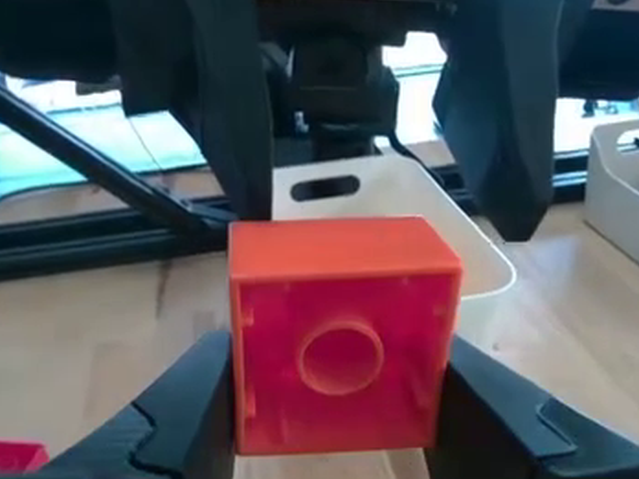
> I'm curious how wide the block located at column 342, row 283 is.
about 3.1 centimetres
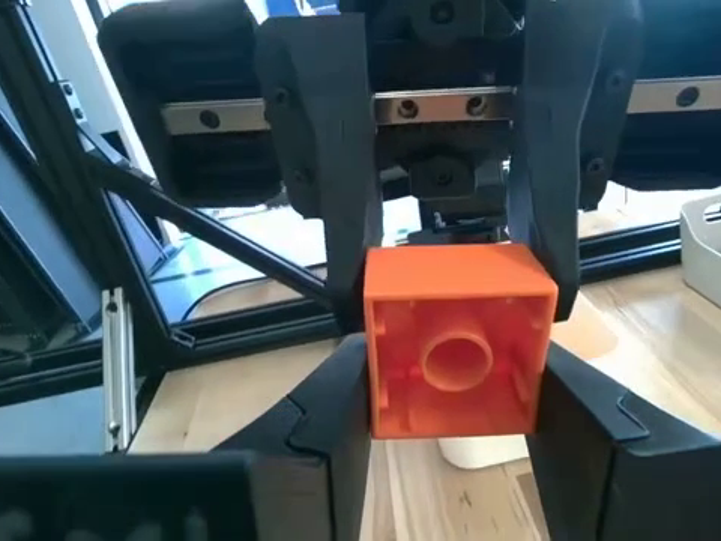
> I'm curious how wide the orange block located at column 458, row 299 is.
about 3.2 centimetres
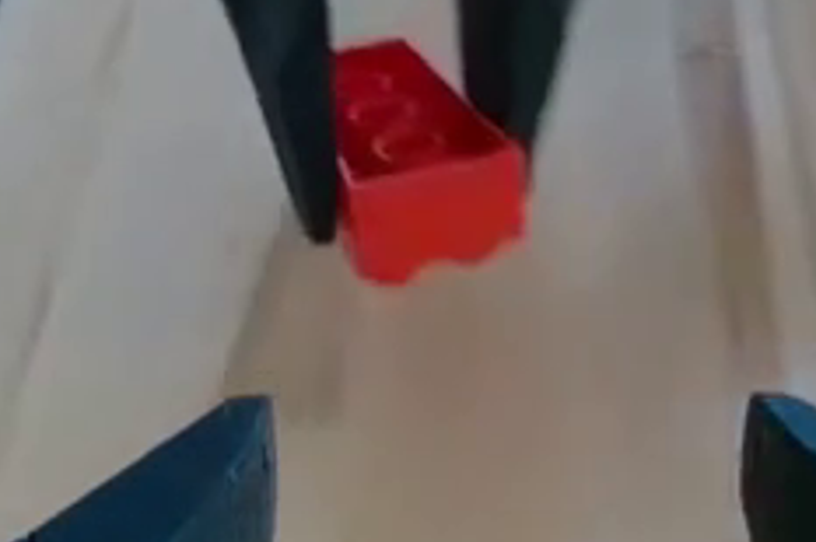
> I'm curious how wide the red block is.
about 3.3 centimetres
